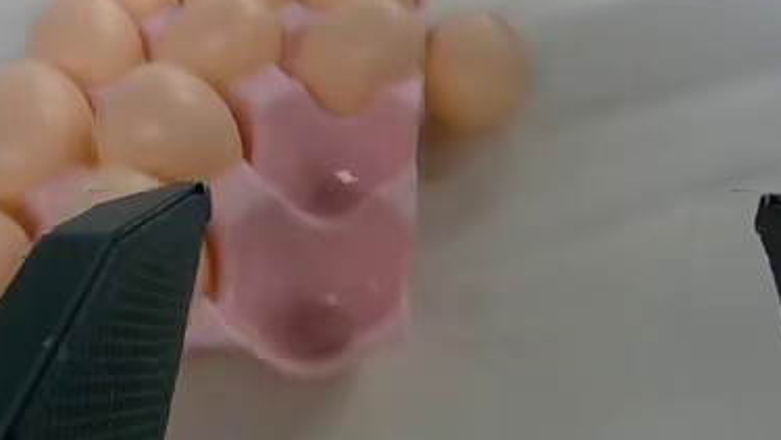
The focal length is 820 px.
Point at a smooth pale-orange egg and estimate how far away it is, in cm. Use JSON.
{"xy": [477, 65], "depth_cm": 27.0}
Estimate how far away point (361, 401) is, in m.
0.211
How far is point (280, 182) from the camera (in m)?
0.222
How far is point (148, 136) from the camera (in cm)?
21.1
